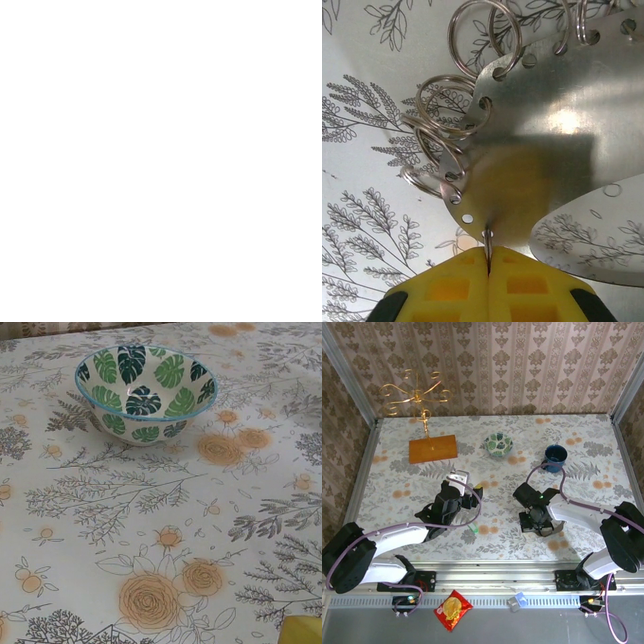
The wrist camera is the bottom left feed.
Prompt: distance left right from fingers to the bowl at (x=146, y=390), in cm? Roughly is fine.
Response: right by 4

Prompt: Along the gripper's pointing direction, how far is the fingertip plane from the bowl at (x=146, y=390), in cm? Roughly is fine.
Response: 32

Prompt: In this camera frame, is the bowl at (x=146, y=390) above or below where the gripper is pointing, i.e. should it move up or down?
Response: up

